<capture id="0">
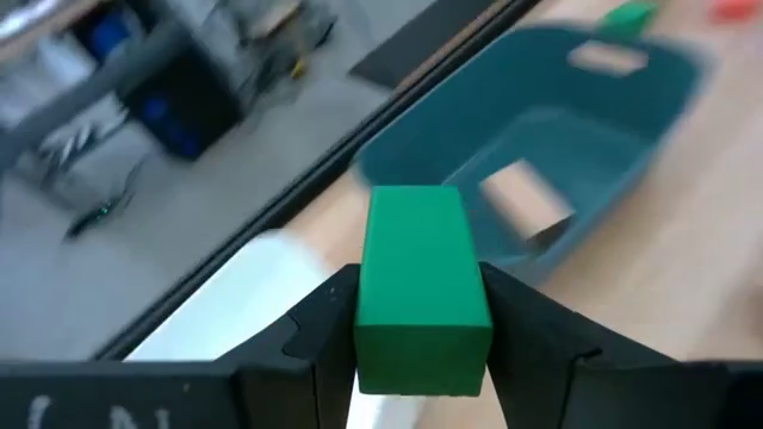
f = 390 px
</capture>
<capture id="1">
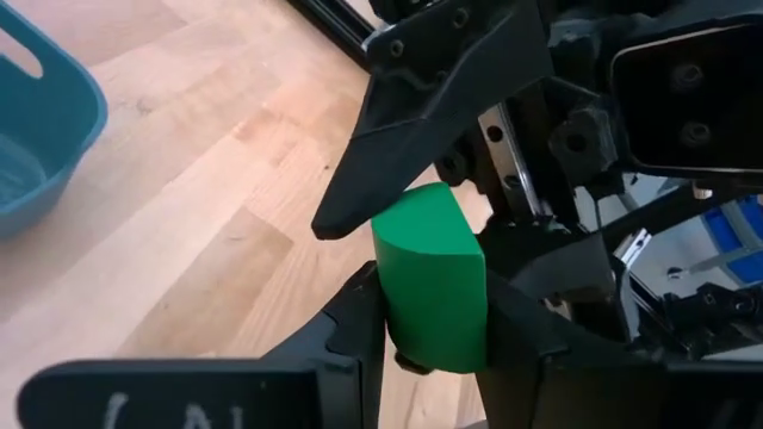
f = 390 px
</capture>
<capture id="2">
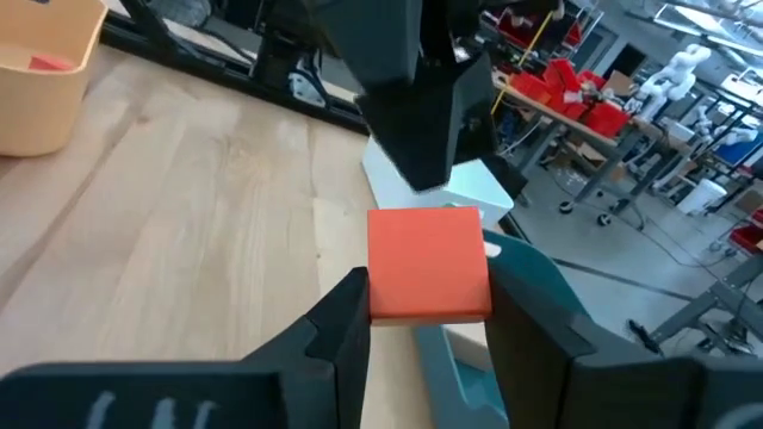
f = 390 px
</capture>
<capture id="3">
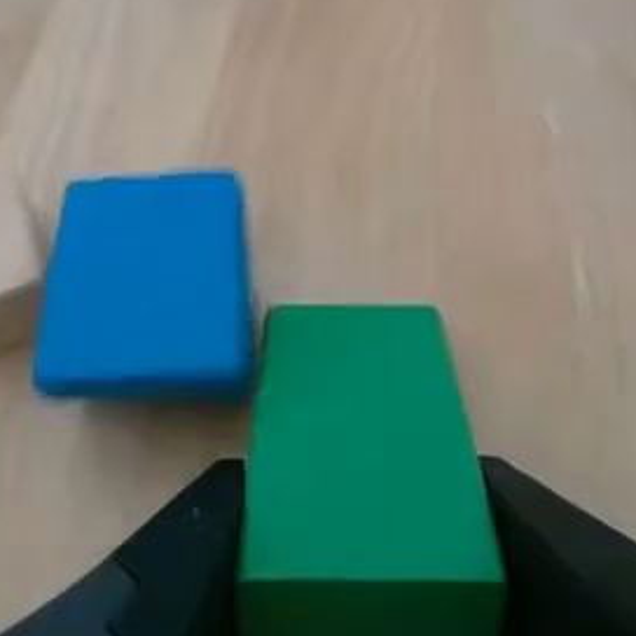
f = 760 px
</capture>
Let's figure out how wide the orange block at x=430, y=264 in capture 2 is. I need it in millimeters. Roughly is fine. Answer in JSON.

{"value_mm": 30}

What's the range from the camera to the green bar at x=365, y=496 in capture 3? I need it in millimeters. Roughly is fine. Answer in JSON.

{"value_mm": 88}

